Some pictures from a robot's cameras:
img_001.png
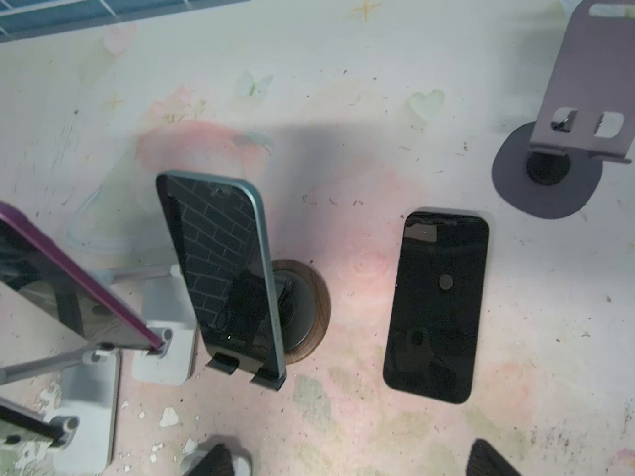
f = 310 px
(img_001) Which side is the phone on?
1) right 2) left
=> 1
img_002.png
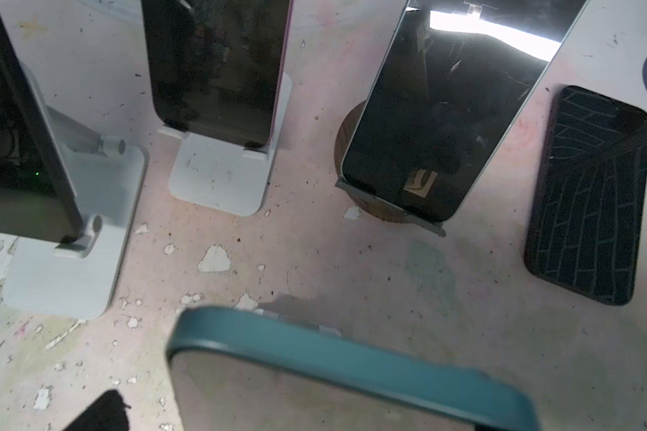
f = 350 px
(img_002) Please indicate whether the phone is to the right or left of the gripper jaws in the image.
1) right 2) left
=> 1
